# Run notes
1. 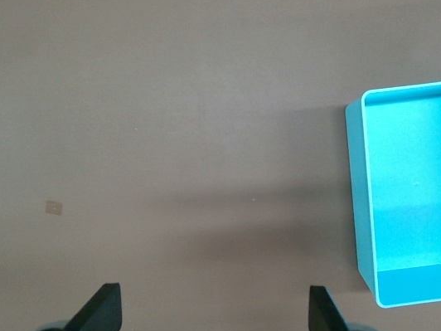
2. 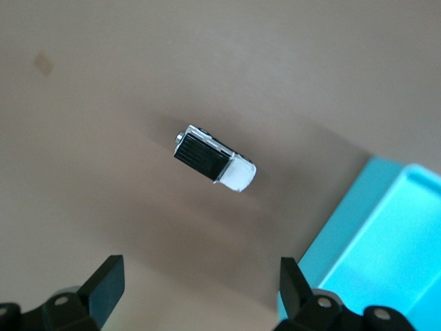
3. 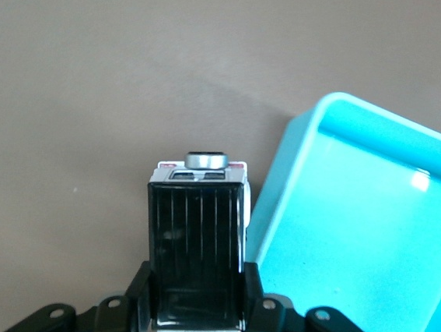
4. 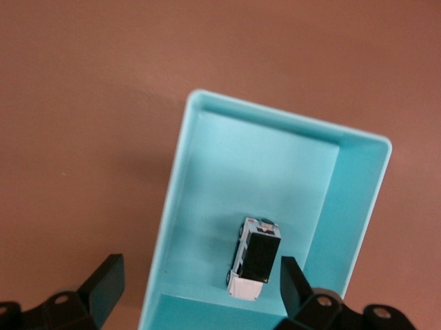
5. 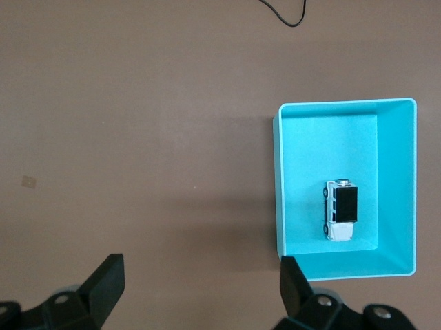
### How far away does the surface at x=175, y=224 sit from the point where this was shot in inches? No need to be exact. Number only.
23

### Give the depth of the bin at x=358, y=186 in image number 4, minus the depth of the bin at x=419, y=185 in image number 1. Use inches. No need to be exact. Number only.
-7

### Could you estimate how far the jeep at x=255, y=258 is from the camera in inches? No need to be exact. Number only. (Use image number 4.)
14

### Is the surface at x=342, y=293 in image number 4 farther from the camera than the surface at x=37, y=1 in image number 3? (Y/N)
Y

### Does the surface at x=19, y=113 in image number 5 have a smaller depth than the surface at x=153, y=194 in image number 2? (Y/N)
N

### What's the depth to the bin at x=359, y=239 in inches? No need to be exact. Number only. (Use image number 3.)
12

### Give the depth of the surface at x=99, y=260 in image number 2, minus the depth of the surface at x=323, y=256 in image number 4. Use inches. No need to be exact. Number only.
5

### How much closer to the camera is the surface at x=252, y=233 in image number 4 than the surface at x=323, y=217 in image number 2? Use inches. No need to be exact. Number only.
3

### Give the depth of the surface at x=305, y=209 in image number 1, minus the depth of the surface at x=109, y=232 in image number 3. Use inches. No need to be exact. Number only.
10

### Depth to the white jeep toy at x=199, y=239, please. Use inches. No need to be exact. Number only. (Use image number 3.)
5

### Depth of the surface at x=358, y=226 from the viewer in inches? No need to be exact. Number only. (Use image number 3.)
12

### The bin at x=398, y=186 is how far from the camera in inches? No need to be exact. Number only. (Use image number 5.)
20

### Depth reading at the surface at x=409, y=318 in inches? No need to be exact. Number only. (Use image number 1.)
22

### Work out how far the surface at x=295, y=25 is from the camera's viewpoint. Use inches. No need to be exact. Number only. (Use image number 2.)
15

